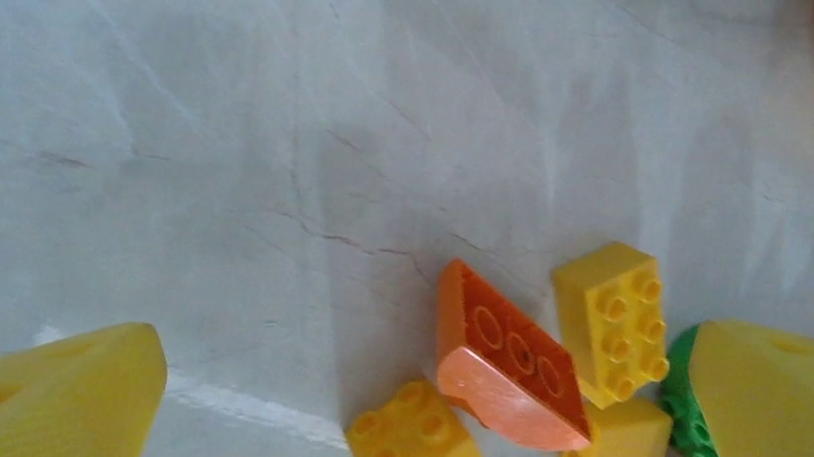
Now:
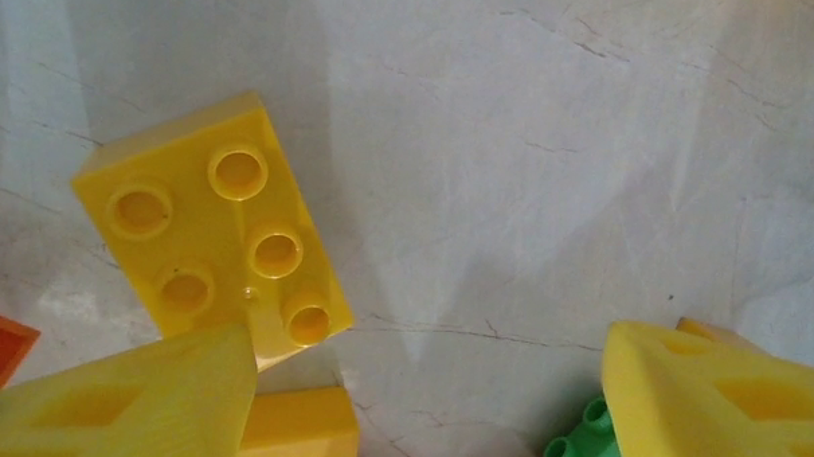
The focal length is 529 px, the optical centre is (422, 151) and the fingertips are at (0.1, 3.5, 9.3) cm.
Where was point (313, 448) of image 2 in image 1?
[650, 428]
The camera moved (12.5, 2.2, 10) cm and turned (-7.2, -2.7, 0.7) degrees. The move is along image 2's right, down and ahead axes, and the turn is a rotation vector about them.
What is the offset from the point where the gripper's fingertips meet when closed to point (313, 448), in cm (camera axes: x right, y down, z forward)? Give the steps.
Match in image 1: (650, 428)
Lens distortion: small
Without the rotation = (650, 428) rotated by (7.2, 2.7, -0.7) degrees = (669, 350)
Shift in x = 669 - 313 = 356 px
Pixels from centre = 669 - 422 = 247 px
Depth = (focal length × move right - pixels from centre × move ahead) / shift = (529 × 12.5 - 247 × 10) / 356 = (6612.5 - 2470) / 356 = 4142.5 / 356 = 11.6 cm
Right of the camera = (x - centre x) × depth / focal length = (313 - 422) × 11.6 / 529 = -2.4 cm
Down from the camera = (y - centre y) × depth / focal length = (448 - 151) × 11.6 / 529 = 6.5 cm
Offset = (right, down, depth) - fingertips = (-2.4, 6.5, 11.6) - (0.1, 3.5, 9.3) = (-2.5, 3.0, 2.3) cm
Between the fingers? no
